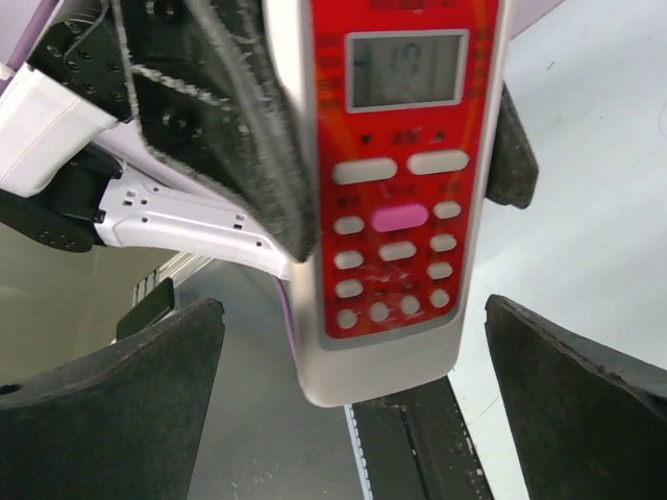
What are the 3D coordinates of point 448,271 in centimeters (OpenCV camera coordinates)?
(3.2, 0.6, 12.2)

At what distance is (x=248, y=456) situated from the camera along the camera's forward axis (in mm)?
579

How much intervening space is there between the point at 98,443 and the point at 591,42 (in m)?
0.636

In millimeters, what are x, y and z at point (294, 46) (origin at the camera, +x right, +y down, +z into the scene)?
(-7, -40, 87)

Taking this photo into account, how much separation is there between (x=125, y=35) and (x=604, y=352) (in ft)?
0.465

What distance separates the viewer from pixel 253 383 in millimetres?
629

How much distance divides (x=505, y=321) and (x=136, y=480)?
10.0 cm

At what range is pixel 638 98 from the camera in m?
0.457

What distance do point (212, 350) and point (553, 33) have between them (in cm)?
62.1

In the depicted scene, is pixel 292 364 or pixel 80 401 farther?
pixel 292 364

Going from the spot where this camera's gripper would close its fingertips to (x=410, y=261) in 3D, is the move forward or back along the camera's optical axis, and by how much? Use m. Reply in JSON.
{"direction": "back", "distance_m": 0.031}

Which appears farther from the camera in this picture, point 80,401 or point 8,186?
point 8,186

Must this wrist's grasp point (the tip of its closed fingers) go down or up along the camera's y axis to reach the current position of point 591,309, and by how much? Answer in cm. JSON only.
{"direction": "down", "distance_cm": 3.8}

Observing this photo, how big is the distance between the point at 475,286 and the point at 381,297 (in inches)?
15.41

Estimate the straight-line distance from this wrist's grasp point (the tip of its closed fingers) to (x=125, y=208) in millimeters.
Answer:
339

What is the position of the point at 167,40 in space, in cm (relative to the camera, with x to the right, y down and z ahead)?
(-4.6, -5.8, 12.6)

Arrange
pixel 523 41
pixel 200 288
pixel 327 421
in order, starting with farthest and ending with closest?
pixel 200 288, pixel 523 41, pixel 327 421

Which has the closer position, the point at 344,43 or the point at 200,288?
the point at 344,43

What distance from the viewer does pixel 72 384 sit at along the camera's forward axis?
3.04 inches

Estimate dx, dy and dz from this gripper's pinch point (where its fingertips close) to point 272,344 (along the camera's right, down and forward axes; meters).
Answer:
(-0.092, 0.116, 0.491)

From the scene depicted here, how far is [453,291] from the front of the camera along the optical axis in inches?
5.05

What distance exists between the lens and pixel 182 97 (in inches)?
5.08

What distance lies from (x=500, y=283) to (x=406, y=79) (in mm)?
414

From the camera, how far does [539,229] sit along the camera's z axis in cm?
46.6

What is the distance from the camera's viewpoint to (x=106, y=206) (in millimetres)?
418

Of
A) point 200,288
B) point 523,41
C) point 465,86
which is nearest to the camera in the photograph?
point 465,86

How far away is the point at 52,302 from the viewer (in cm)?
180.2
